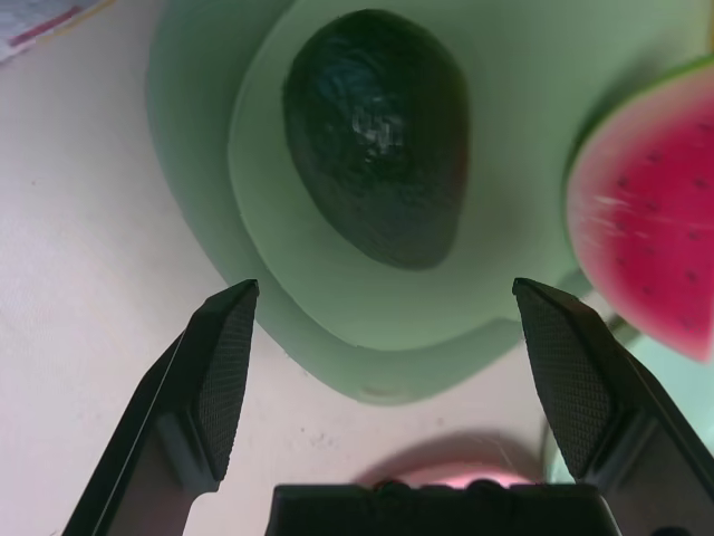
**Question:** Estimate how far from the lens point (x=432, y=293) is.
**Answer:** approx. 21.3 cm

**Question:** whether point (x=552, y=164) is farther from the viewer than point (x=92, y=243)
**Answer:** yes

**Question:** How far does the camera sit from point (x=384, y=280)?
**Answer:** approx. 20.4 cm

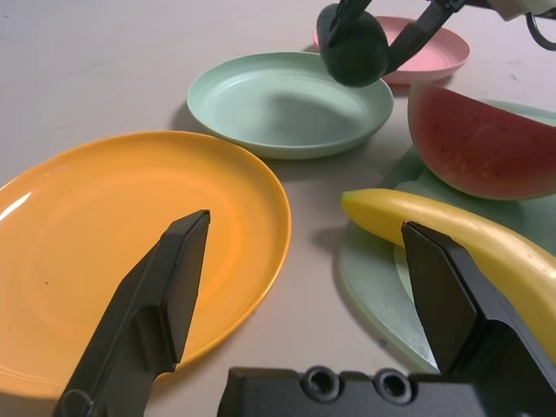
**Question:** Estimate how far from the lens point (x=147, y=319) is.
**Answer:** approx. 8.0 cm

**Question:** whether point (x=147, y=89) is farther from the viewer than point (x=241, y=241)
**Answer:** yes

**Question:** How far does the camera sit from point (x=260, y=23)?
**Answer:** approx. 55.7 cm

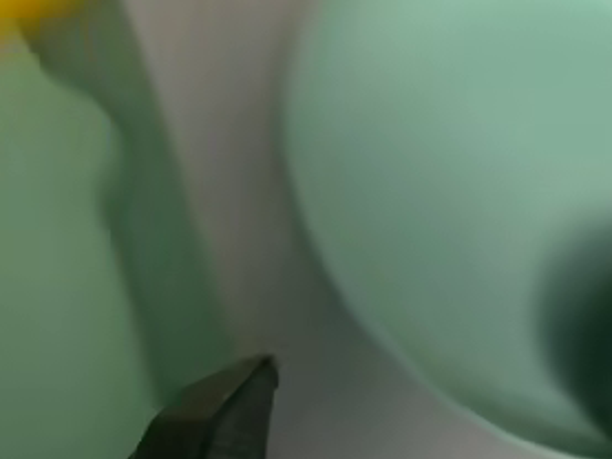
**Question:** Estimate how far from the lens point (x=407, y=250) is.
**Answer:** approx. 25.4 cm

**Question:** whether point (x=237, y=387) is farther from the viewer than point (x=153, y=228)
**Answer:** no

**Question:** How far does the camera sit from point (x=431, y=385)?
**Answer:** approx. 23.5 cm

